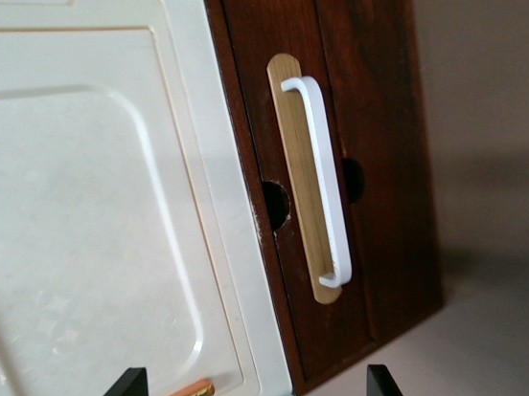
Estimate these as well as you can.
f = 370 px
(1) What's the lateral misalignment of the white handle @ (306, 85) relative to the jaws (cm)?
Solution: Probably 2.9 centimeters to the right.
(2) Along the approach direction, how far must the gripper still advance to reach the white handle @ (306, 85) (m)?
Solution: The white handle @ (306, 85): 0.123 meters.
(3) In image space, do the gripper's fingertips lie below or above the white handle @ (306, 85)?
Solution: The gripper's fingertips appear below the white handle @ (306, 85) in the photo.
